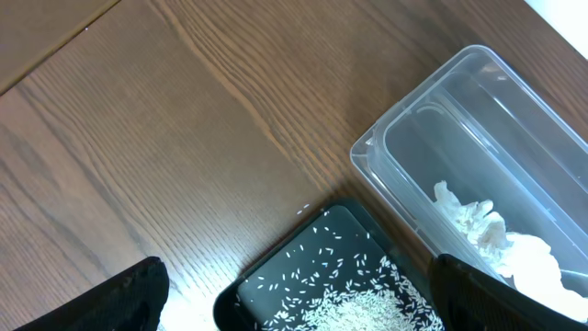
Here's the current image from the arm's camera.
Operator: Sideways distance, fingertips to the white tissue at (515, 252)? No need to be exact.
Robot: 22 cm right
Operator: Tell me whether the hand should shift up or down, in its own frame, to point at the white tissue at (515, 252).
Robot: down
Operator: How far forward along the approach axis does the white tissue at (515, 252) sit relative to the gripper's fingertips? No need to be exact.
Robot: 16 cm
